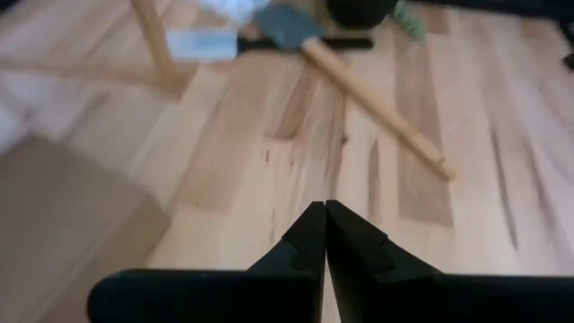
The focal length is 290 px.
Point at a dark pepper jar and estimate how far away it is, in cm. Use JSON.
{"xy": [357, 13], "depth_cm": 36.4}
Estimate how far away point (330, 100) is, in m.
0.318
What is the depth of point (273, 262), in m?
0.061
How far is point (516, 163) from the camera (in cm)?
27.9
